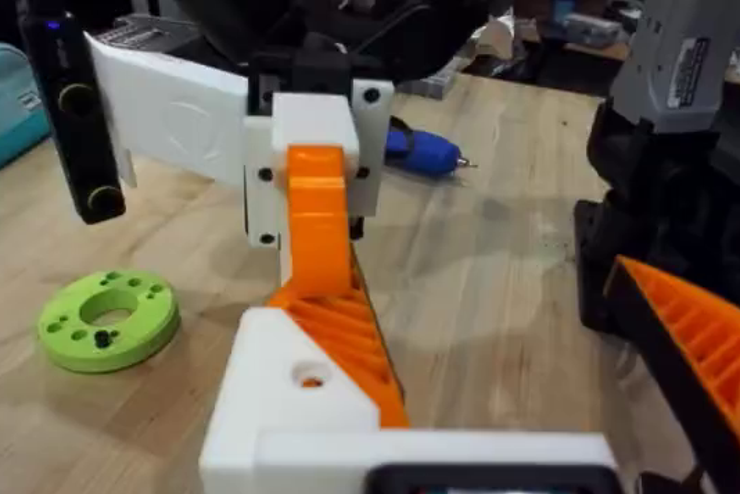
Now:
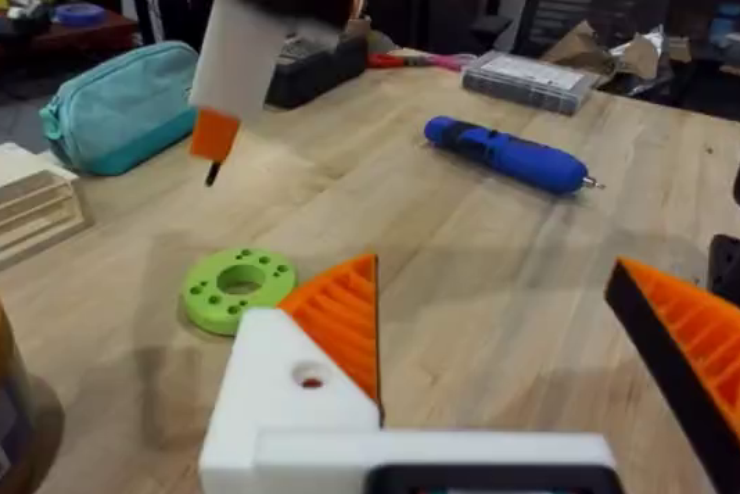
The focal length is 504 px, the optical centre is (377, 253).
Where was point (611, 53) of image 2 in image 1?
[471, 36]
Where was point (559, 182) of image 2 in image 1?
[435, 165]
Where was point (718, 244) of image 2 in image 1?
[580, 209]
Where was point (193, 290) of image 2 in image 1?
[51, 328]
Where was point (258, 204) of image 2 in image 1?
[122, 220]
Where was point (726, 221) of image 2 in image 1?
[586, 187]
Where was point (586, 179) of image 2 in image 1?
[460, 160]
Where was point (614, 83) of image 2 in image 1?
[476, 66]
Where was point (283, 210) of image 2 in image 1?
[152, 223]
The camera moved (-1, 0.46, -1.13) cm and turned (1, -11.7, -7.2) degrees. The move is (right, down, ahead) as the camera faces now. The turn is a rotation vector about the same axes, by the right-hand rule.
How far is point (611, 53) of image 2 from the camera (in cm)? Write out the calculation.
In image 1: (471, 36)
Lens distortion: small
With the camera's turn undone = (471, 36) rotated by (-1, 11.7, 7.2) degrees = (610, 53)
Shift in x = 610 - 611 = -1 px, too small to triangulate
Depth ≈ 103.2 cm
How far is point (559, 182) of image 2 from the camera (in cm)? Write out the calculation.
In image 1: (435, 165)
Lens distortion: small
With the camera's turn undone = (435, 165) rotated by (-1, 11.7, 7.2) degrees = (554, 185)
Shift in x = 554 - 559 = -5 px, too small to triangulate
Depth ≈ 55.1 cm
